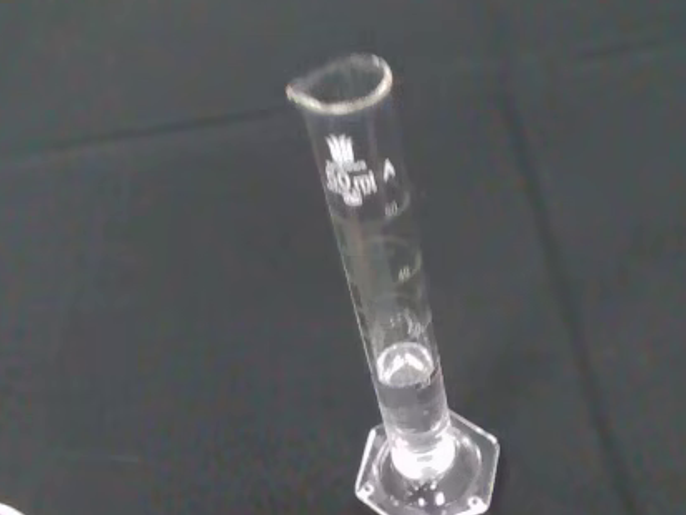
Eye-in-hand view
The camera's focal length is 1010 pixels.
Question: Give a pixel on the cylinder, and its distance along the optical axis in inches.
Answer: 391,311, 13.7 in

